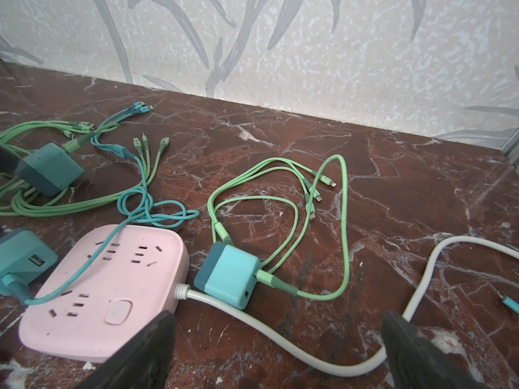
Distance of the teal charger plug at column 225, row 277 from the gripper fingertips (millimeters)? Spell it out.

Ninety-nine millimetres.

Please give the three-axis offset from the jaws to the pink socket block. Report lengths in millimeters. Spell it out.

Left by one hundred thirty-six millimetres, then down by fifty-nine millimetres, then forward by thirty-eight millimetres.

